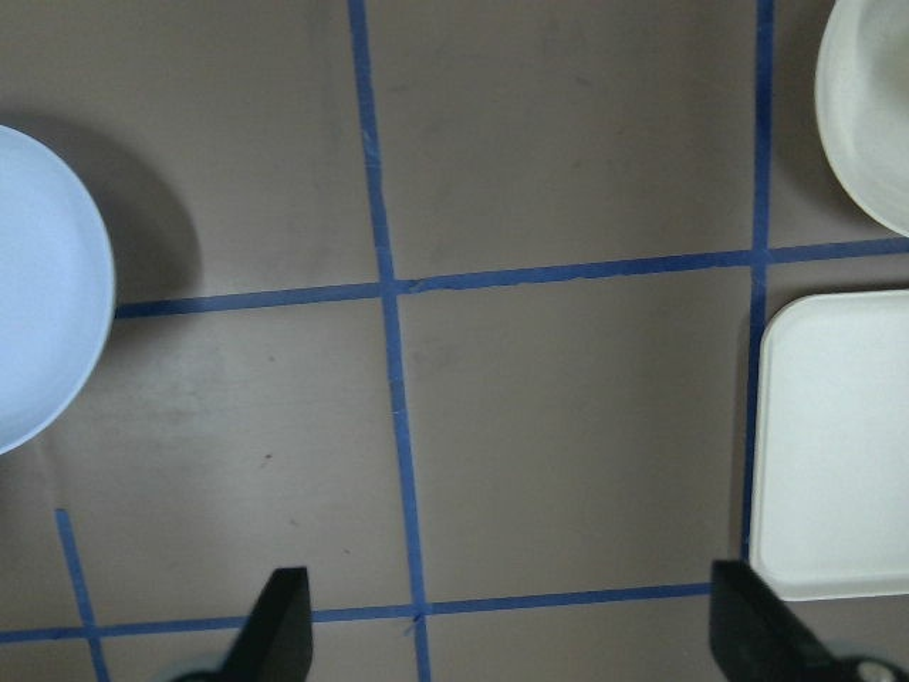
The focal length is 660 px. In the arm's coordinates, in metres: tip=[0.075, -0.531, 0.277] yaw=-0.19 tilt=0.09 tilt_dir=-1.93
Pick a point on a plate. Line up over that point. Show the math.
Plate: pixel (831, 455)
Going straight down, the gripper lands at: (483, 350)
Offset right in the image: about 0.240 m
Offset up in the image: about -0.079 m
Image right, in the arm's axes = (cos(yaw), sin(yaw)) = (cos(-0.19), sin(-0.19)) = (0.982, -0.189)
Image up, in the arm's axes = (-sin(yaw), cos(yaw)) = (0.189, 0.982)
Move = offset right * image right + offset up * image up = 0.240 * (0.982, -0.189) + (-0.079) * (0.189, 0.982) = (0.221, -0.123) m
New position = tip + move = (0.075, -0.531) + (0.221, -0.123) = (0.296, -0.654) m
Distance to move = sqrt(0.221^2 + (-0.123)^2) = 0.253 m
Lined up before moving (within 0.02 m)? 0.253 >= 0.02, so no
